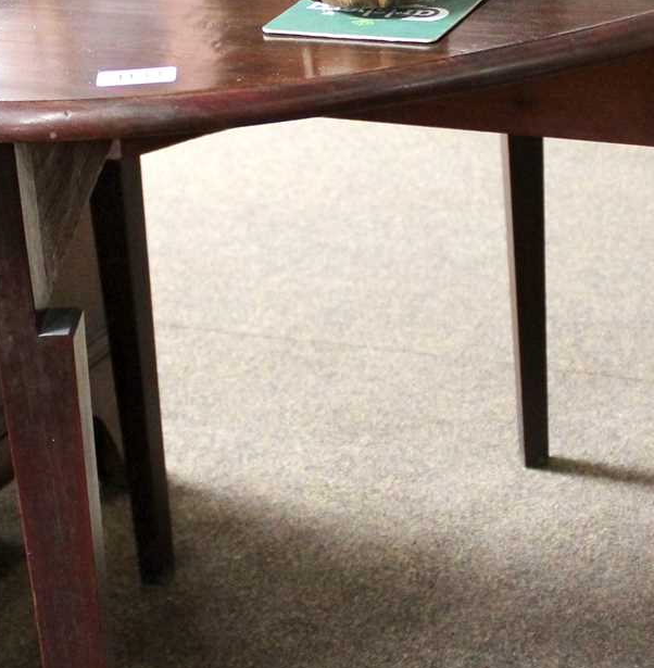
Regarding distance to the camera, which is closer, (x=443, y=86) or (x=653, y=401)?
(x=443, y=86)

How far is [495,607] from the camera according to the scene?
5.79ft

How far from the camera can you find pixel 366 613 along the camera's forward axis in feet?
5.80

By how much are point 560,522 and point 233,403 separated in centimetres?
44

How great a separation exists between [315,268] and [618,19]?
62.1 inches

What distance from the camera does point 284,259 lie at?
253 centimetres

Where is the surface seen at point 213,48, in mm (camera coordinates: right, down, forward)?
(-52, -132, 923)

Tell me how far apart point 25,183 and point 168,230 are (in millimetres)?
1674

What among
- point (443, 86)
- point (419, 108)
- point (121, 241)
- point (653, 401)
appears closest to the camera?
point (443, 86)

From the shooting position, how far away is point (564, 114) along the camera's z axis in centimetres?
123

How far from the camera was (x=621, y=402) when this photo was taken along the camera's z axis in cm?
212

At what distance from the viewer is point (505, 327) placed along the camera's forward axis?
2.30 meters

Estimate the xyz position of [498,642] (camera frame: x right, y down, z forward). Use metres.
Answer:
(0.15, 0.27, 1.71)

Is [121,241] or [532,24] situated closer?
[532,24]

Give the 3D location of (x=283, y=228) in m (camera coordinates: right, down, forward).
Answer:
(-0.06, -0.14, 2.62)

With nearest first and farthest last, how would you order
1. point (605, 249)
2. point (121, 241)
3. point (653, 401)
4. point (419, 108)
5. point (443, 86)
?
1. point (443, 86)
2. point (419, 108)
3. point (121, 241)
4. point (653, 401)
5. point (605, 249)

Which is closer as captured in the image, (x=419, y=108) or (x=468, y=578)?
(x=419, y=108)

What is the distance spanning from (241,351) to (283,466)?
0.29m

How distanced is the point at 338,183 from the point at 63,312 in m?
1.76

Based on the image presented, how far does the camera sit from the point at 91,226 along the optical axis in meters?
1.79

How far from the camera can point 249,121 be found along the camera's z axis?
0.88 meters

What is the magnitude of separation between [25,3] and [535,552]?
38.6 inches

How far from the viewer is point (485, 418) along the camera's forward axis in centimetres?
210
